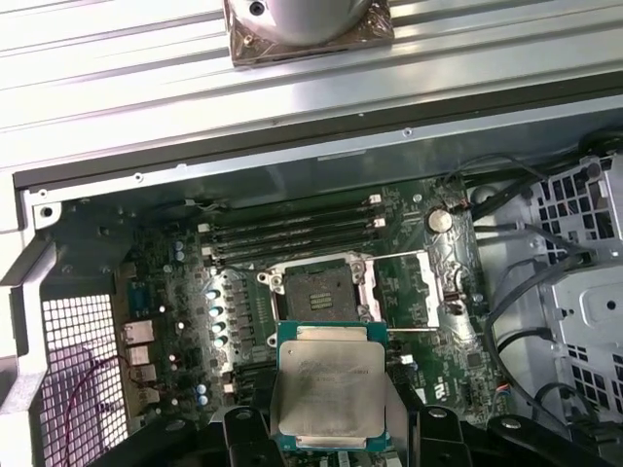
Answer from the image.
Question: does the cpu located at (326, 384) sit further than 10cm away from the lens
A. No
B. Yes
Answer: B

Question: What distance separates the spot at (592, 235) from the camera?
A. 28.3cm
B. 45.0cm
C. 71.5cm
D. 17.8cm
Answer: A

Question: What depth does the camera see the spot at (74, 93) at?
A. 37.9cm
B. 67.0cm
Answer: A

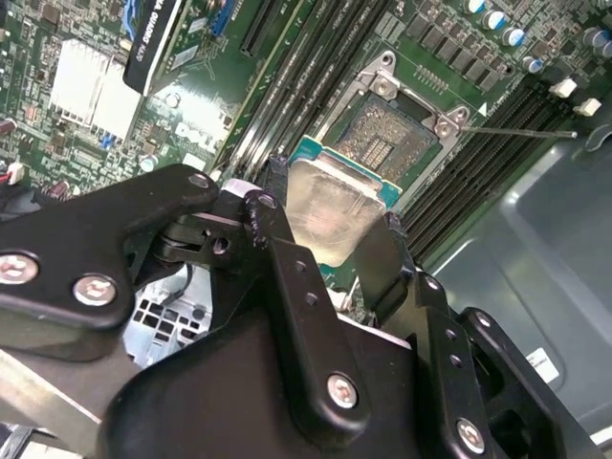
Question: does the cpu located at (335, 206) sit further than 6cm away from the lens
A. Yes
B. No
Answer: A

Question: What distance separates the thin locking lever located at (515, 133) from the camera?
A. 22.4cm
B. 39.6cm
Answer: A

Question: What depth does the camera see the spot at (490, 150) at?
A. 189.7cm
B. 94.2cm
C. 46.8cm
D. 23.2cm
Answer: D

